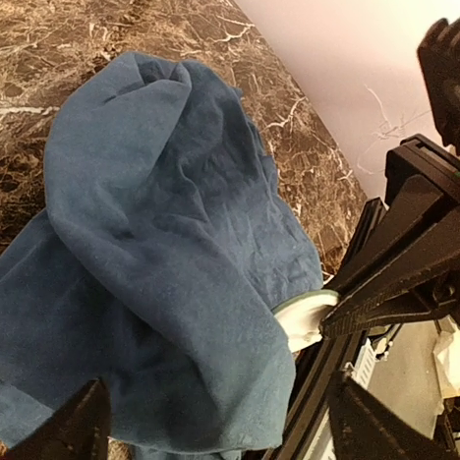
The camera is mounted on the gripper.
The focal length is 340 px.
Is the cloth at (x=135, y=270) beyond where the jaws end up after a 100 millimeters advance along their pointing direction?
No.
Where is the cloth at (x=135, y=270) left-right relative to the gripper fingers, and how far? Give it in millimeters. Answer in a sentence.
To be in line with the cloth at (x=135, y=270), the fingertips should slide 37 millimeters to the left.
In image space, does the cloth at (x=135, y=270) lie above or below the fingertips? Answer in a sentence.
The cloth at (x=135, y=270) appears above the fingertips in the photo.
